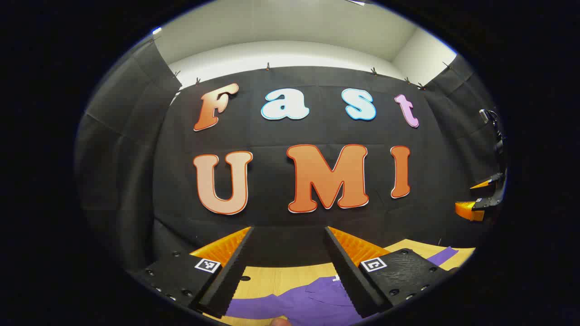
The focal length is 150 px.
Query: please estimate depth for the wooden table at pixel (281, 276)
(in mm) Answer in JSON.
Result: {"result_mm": 519}
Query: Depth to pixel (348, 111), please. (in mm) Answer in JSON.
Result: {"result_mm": 668}
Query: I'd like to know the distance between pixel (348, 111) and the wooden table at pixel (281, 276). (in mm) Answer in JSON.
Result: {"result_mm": 1021}
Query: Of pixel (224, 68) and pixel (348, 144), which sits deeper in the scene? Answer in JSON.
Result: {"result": "pixel (224, 68)"}
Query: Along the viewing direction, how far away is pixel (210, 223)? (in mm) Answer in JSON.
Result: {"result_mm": 588}
